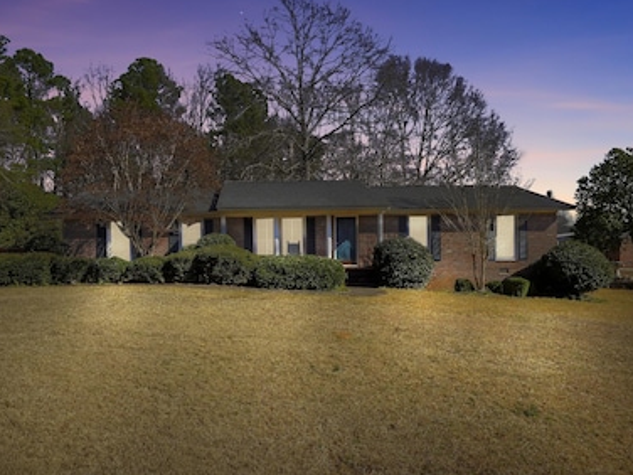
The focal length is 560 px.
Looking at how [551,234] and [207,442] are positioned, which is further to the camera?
[551,234]

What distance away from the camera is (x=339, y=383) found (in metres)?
6.49

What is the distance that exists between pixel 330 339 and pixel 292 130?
88.4 ft

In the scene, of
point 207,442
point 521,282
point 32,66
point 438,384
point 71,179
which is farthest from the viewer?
point 32,66

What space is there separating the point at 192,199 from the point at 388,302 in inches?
481

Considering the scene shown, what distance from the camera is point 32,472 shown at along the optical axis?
164 inches

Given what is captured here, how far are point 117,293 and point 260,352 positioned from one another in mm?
6266

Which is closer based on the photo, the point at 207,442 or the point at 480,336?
the point at 207,442

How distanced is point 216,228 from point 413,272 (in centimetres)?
1009

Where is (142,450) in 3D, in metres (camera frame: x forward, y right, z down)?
(4.58, -1.45, 1.77)

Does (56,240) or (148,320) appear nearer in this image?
(148,320)

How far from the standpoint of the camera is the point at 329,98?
110 feet

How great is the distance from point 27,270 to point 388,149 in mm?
28368

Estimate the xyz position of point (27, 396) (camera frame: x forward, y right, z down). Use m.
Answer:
(5.69, -3.01, 1.65)

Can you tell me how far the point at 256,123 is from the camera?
37994mm

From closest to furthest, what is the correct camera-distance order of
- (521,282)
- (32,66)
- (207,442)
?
(207,442), (521,282), (32,66)

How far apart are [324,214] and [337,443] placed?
18.1m

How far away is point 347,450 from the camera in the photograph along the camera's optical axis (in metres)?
4.75

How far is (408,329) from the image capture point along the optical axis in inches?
373

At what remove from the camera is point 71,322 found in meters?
9.23

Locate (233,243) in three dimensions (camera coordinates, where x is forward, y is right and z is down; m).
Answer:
(20.97, -3.16, 0.22)

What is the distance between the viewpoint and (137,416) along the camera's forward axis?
17.3 ft

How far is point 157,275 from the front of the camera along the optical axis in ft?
48.6
